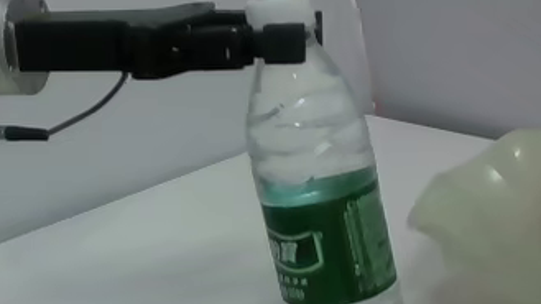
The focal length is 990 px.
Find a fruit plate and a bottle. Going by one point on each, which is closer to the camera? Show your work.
Fruit plate: at (482, 209), depth ≈ 57.3 cm
Bottle: at (309, 150), depth ≈ 47.3 cm
Comparison: 47.3 < 57.3
Closer: bottle
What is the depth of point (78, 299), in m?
0.713
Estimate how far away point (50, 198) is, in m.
0.914
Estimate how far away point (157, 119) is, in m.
0.929
